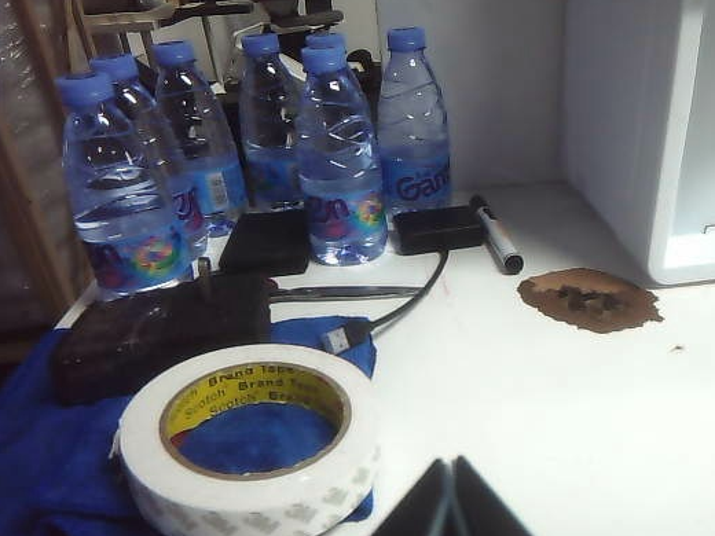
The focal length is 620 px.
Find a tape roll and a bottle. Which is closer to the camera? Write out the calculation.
Tape roll: at (250, 513), depth ≈ 27.4 cm
Bottle: at (193, 112), depth ≈ 58.1 cm
Compare the depths: 27.4 < 58.1
Closer: tape roll
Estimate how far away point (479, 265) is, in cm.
53.8
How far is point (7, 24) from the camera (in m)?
1.365
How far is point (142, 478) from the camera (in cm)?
28.5
